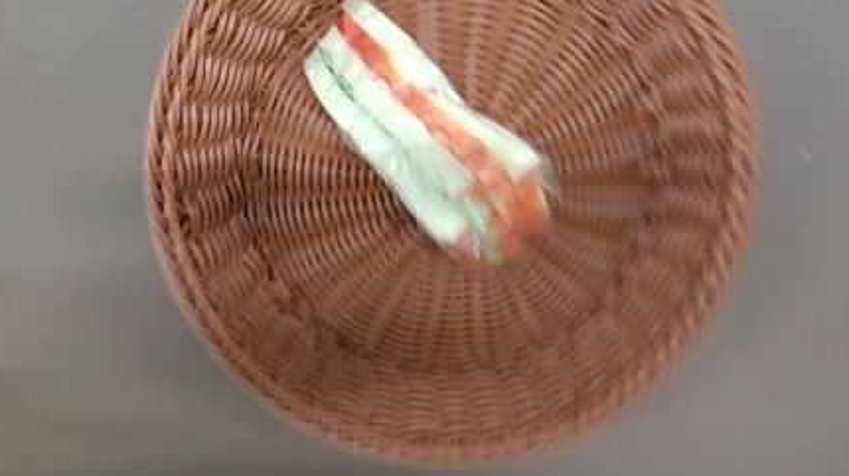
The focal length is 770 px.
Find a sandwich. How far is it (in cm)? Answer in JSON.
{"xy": [429, 153], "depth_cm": 33.3}
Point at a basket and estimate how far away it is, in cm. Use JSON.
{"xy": [265, 320], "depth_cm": 41.3}
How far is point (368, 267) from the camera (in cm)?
42.0
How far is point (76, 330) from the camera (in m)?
0.446
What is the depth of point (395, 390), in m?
0.427
